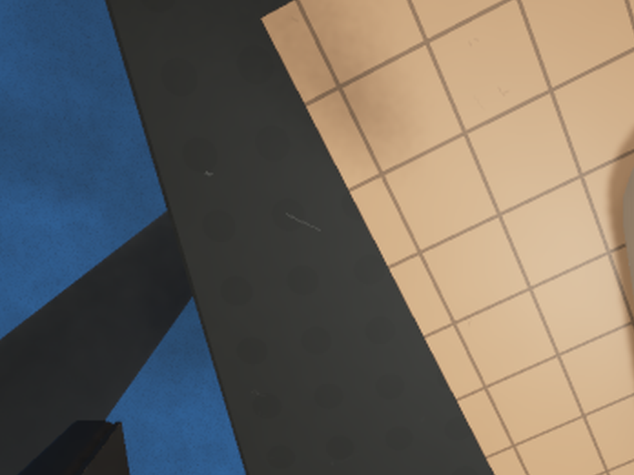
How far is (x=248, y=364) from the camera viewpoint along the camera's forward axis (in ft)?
0.728

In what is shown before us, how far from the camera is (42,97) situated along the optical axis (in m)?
1.078

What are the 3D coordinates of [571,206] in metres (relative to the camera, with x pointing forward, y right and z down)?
(0.198, 0.085, -0.010)

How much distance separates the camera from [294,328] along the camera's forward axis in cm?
21.7

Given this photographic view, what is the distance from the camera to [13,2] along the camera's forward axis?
3.426ft

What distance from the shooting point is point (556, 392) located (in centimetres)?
21.6

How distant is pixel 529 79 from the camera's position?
0.189 metres

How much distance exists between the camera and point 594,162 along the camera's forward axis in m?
0.194

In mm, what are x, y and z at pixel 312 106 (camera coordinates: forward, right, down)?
(196, 0, -40)

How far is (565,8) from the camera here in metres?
0.183

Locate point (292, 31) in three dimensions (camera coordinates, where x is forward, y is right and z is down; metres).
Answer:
(0.191, -0.006, -0.060)

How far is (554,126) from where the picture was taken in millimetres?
192
